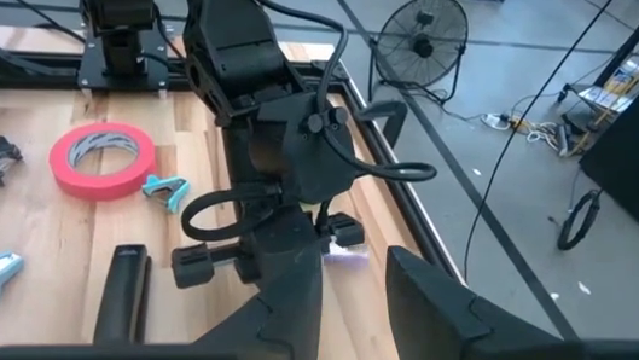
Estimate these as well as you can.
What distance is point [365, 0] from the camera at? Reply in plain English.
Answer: It's 3.45 metres away.
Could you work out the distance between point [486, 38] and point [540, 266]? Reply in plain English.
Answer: About 2.37 metres.
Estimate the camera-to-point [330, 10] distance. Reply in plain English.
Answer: About 3.15 metres from the camera.
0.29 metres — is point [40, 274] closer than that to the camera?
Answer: no
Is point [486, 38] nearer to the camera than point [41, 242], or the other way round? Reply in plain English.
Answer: Closer: point [41, 242]
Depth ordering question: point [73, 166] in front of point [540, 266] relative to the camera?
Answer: yes
